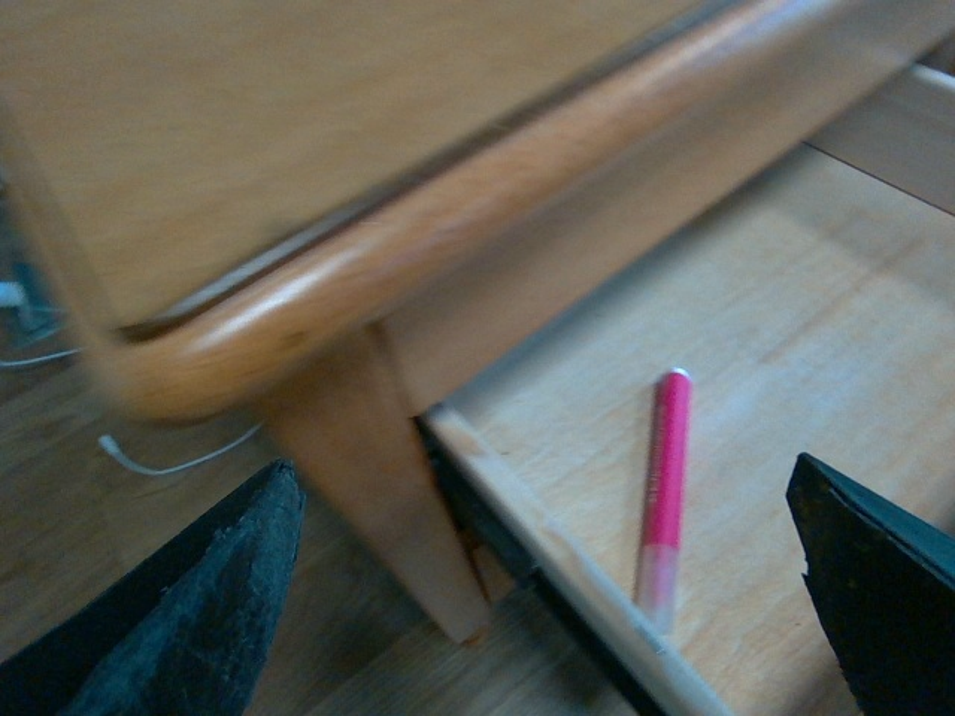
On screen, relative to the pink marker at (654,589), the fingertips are higher.
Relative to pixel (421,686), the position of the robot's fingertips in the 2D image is higher.
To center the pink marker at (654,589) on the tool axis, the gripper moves 2.6 in right and 5.7 in down.
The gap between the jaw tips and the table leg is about 3.1 in.
